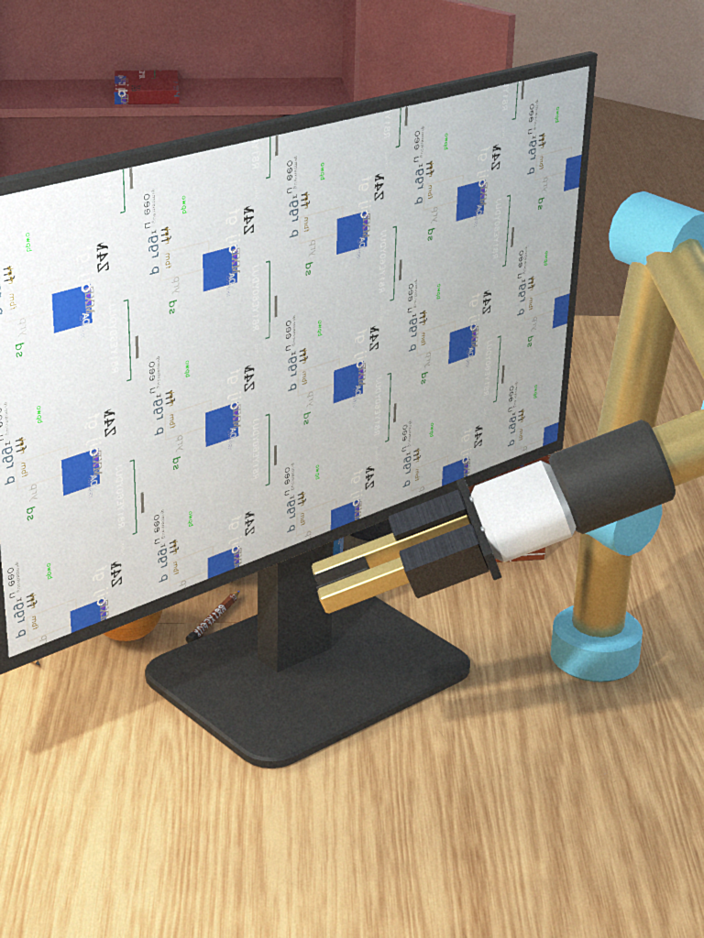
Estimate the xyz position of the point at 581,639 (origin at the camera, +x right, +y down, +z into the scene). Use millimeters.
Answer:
(181, 134, 1397)

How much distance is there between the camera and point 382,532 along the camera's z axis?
5.221 feet

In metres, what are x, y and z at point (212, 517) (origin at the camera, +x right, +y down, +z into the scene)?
(-0.100, 0.034, 1.267)

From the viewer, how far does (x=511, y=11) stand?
5417mm

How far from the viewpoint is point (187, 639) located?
1439 millimetres

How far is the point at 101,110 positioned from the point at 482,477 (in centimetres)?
128.3

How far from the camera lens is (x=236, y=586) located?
152.3 cm

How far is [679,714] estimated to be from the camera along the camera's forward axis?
1.370 metres

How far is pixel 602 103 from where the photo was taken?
17.274 feet

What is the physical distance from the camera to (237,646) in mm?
1423

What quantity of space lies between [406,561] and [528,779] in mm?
230

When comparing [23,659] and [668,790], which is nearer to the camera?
[23,659]

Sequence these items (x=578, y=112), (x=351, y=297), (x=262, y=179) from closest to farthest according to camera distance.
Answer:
(x=262, y=179), (x=351, y=297), (x=578, y=112)

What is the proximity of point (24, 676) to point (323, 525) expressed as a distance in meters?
0.269

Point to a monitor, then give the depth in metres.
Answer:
(281, 380), 1.263 metres

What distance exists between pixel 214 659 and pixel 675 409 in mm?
673

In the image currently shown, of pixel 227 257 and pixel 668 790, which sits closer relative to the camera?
pixel 227 257

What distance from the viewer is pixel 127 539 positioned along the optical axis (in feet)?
4.009
